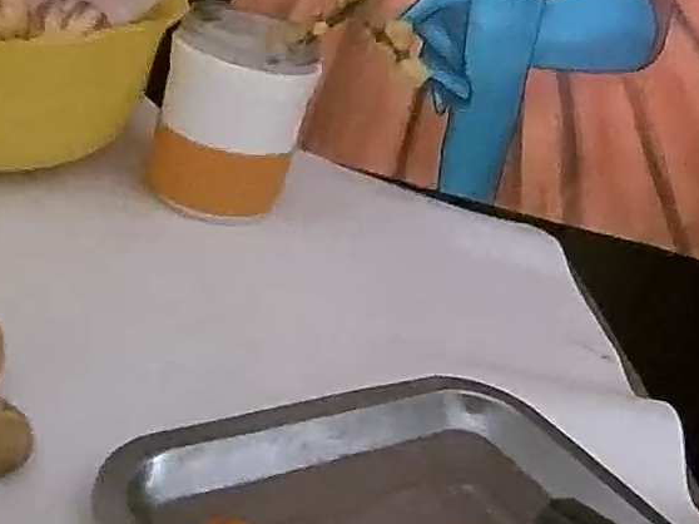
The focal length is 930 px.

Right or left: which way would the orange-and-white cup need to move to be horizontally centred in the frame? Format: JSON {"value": "right"}
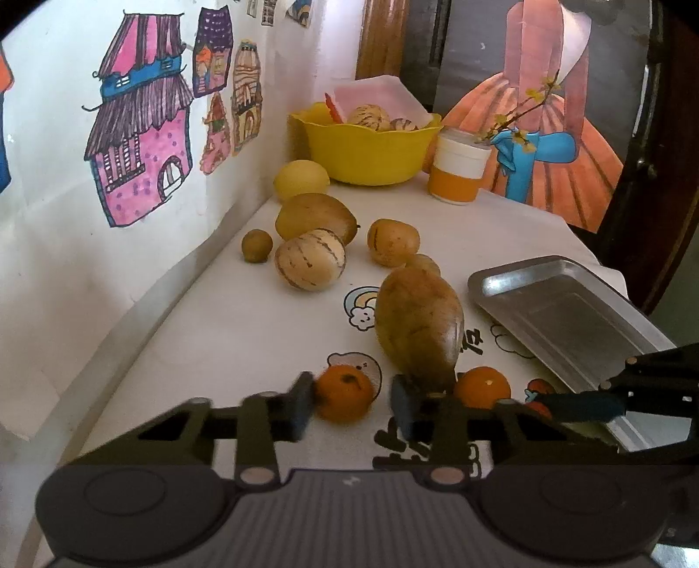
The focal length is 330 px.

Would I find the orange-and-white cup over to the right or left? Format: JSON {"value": "right"}
